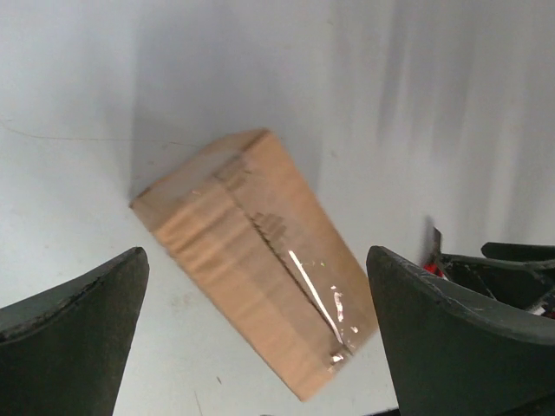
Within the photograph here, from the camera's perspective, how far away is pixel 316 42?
38.1cm

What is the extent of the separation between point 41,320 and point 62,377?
0.055 ft

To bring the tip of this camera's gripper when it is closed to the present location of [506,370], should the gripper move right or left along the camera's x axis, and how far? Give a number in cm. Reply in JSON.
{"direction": "right", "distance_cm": 4.8}

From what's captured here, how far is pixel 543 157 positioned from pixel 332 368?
533 mm

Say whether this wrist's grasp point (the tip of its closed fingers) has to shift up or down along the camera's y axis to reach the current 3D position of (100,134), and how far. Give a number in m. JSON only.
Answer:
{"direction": "up", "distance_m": 0.078}

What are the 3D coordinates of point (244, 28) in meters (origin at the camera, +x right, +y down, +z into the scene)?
(-0.031, -0.167, 0.343)

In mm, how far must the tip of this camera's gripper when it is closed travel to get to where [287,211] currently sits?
95

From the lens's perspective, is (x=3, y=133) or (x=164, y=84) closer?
(x=3, y=133)

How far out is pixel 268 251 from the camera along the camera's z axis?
23.7 centimetres

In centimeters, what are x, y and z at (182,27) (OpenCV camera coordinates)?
(-8.2, -15.6, 31.7)

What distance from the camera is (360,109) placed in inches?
16.43

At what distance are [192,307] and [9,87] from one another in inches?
9.17

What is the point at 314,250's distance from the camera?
10.03 inches

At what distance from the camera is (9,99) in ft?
0.867

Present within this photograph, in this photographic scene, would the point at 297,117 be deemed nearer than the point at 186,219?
No

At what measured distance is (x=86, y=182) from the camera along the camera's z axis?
0.295 metres

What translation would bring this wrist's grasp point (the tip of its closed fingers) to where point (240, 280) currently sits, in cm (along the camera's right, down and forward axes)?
(-1.5, 2.7, 8.4)

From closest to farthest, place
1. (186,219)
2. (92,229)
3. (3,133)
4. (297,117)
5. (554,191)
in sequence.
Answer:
(186,219) → (3,133) → (92,229) → (297,117) → (554,191)

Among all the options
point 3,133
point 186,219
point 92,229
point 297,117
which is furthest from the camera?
point 297,117

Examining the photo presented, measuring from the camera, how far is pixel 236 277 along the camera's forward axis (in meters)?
0.232

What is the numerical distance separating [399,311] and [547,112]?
2.080ft

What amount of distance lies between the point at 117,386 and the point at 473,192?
529mm

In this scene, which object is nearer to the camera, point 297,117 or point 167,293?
point 167,293

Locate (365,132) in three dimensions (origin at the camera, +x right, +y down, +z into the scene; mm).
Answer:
(99, -86, 424)

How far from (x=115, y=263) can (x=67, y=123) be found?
0.711ft

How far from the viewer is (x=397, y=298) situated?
0.382ft

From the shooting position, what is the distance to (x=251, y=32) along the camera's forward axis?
347 millimetres
